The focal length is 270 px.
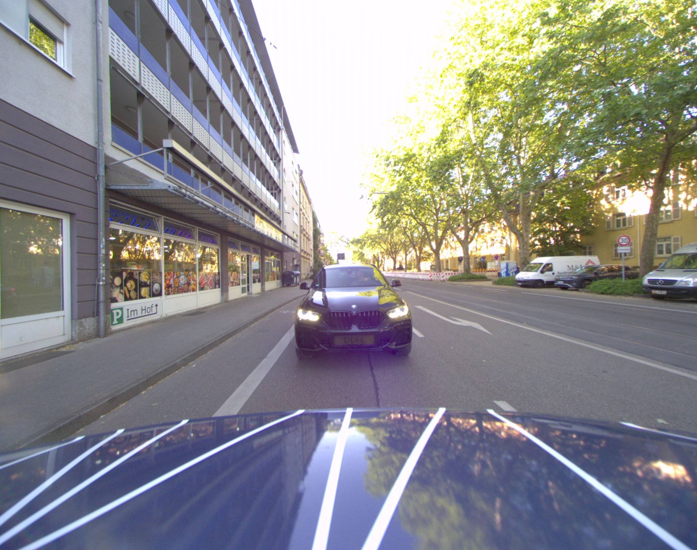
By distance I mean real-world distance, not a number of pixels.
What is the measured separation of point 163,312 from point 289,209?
21.6 meters

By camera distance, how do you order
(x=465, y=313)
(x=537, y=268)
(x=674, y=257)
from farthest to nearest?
(x=537, y=268)
(x=674, y=257)
(x=465, y=313)

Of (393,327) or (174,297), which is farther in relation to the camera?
(174,297)

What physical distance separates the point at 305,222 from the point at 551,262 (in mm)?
32538

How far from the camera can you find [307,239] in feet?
150

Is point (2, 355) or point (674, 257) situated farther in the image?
point (674, 257)

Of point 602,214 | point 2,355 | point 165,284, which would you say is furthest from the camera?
point 602,214

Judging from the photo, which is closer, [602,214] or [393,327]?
[393,327]

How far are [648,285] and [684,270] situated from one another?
4.02 feet

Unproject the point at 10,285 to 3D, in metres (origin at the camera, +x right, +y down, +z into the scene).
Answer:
(-5.30, 0.16, 4.34)

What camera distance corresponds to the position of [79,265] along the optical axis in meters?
5.31

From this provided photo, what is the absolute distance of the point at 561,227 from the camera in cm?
3209

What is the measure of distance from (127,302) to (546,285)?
24.0 m

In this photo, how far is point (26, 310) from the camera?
4.54 m

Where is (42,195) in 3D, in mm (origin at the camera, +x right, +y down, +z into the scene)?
(-5161, -1345, 4639)

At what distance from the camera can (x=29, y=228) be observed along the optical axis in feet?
15.1

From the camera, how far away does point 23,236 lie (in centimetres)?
453

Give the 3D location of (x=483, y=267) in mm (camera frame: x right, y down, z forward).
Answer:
(24088, -1312, 48568)

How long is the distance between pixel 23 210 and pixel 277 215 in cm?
1931

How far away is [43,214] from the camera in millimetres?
4655

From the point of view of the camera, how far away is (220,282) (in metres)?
11.8

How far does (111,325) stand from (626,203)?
3887cm

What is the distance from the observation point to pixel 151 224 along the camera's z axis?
772 centimetres
